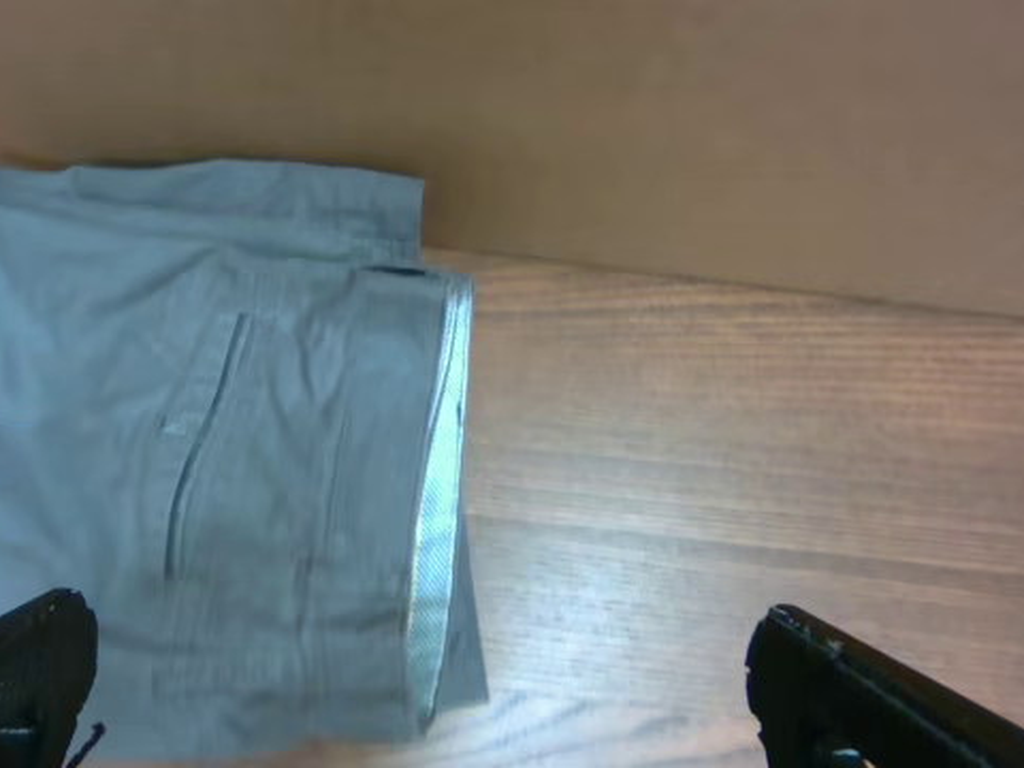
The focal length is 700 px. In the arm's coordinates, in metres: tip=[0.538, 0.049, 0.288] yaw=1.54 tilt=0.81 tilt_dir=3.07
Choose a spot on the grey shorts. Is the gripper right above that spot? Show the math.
Grey shorts: pixel (190, 387)
Spot straight below the gripper: (402, 639)
Offset right in the image ≈ -0.102 m
Offset up in the image ≈ 0.112 m
Image right, in the arm's axes = (cos(yaw), sin(yaw)) = (cos(1.54), sin(1.54)) = (0.031, 1.000)
Image up, in the arm's axes = (-sin(yaw), cos(yaw)) = (-1.000, 0.031)
Move = offset right * image right + offset up * image up = -0.102 * (0.031, 1.000) + 0.112 * (-1.000, 0.031) = (-0.115, -0.099) m
Goal = tip + move = (0.538, 0.049) + (-0.115, -0.099) = (0.423, -0.050) m
Distance to move = sqrt((-0.115)^2 + (-0.099)^2) = 0.152 m
Lined up (within 0.02 m)? 0.152 >= 0.02, so no
